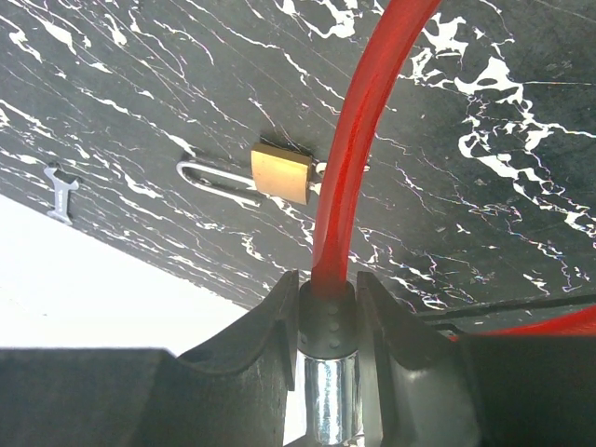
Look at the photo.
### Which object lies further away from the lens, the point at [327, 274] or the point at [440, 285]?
The point at [440, 285], I'd say.

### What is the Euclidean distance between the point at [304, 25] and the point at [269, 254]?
Around 31.6 cm, point to point.

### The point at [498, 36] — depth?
Somewhere near 18.5 cm.

